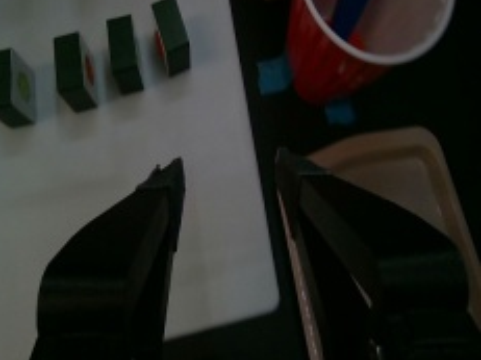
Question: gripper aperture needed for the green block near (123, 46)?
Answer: Around 20 millimeters

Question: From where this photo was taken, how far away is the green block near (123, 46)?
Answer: Around 261 millimeters

